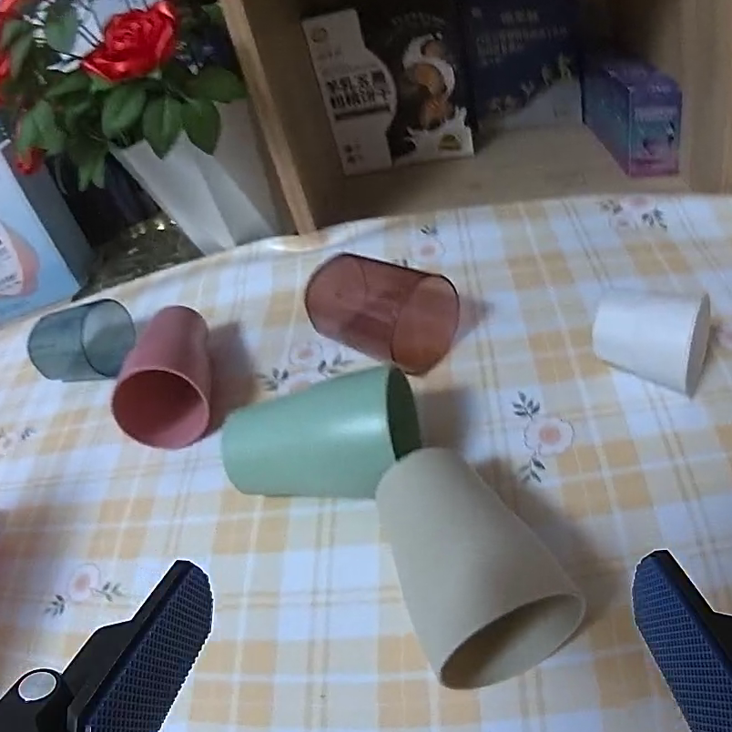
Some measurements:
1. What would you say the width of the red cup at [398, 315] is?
about 6.3 cm
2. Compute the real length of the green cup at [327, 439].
about 11.6 cm
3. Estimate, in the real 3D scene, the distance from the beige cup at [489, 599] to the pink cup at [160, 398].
about 30.3 cm
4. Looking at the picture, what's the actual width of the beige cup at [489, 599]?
about 6.3 cm
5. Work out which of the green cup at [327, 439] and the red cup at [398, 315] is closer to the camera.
the green cup
